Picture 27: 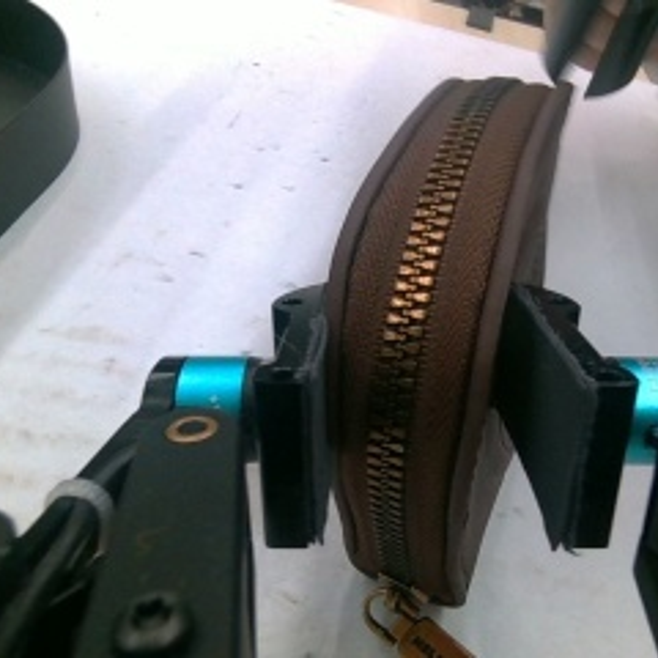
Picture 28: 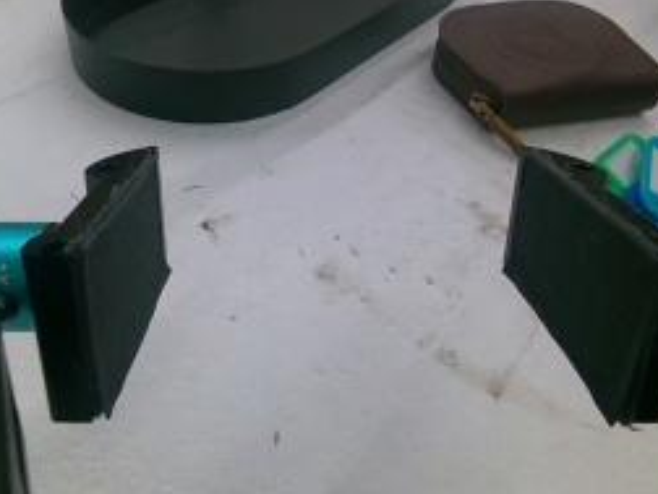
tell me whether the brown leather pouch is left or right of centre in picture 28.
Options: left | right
right

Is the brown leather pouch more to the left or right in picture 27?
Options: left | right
right

